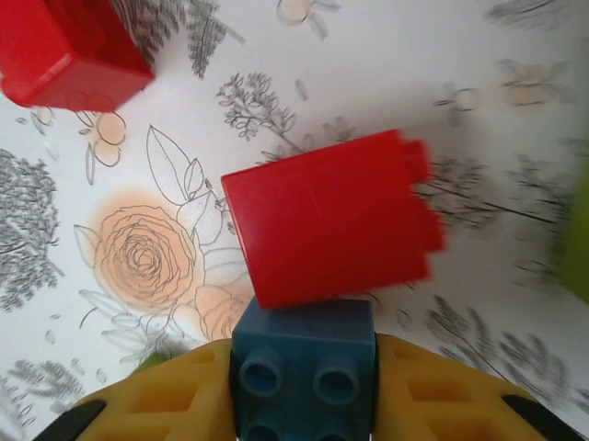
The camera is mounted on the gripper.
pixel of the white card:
Not found
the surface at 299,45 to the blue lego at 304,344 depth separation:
0.9 inches
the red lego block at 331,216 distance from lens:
2.9 inches
